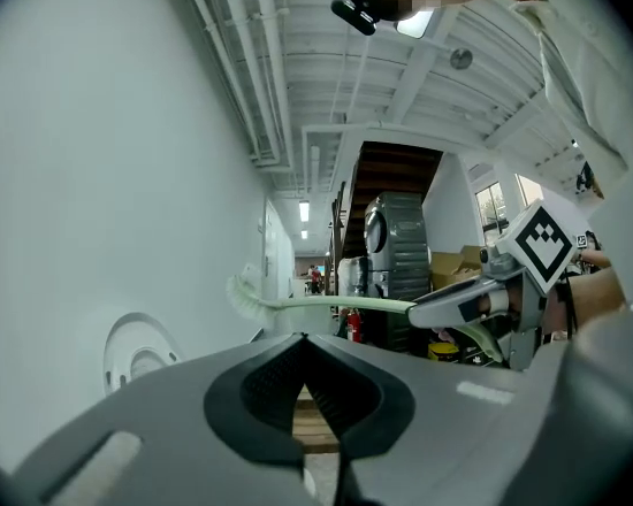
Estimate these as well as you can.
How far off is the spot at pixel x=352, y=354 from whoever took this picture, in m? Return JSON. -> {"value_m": 0.08}
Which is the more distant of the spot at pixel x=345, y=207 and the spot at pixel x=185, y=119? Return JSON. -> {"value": "spot at pixel x=345, y=207"}
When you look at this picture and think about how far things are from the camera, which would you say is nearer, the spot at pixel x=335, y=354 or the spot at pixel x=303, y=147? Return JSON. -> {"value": "spot at pixel x=335, y=354"}
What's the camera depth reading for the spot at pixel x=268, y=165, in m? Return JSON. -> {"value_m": 2.04}
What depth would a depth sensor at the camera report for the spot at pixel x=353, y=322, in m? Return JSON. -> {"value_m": 1.70}
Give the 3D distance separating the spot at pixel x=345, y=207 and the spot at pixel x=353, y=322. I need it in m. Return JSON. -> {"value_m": 2.05}
